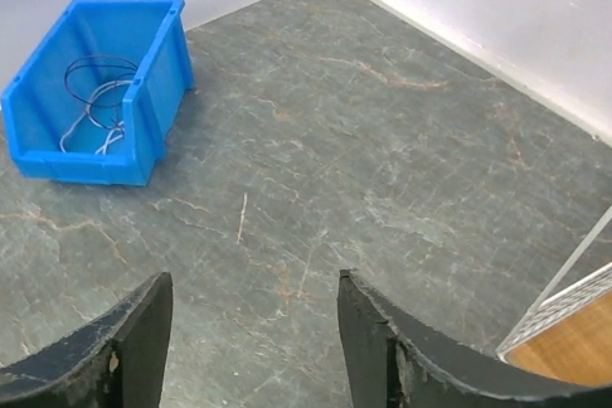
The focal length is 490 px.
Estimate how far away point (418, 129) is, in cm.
59.0
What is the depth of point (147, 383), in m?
0.116
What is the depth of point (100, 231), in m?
0.539
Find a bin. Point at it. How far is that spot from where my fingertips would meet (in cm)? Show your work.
Where the fingertips would meet: pixel (253, 286), depth ≈ 14.9 cm
Bin: pixel (67, 159), depth ≈ 53.0 cm
Forward = object depth − fingertip depth = 53.0 − 14.9 = 38.1 cm
Right of the fingertips ≈ -20.7 cm
Down from the fingertips ≈ -9.0 cm
Straight-line distance = √(forward² + right² + down²) = √(38.1² + (-20.7)² + (-9.0)²) = 44.3 cm
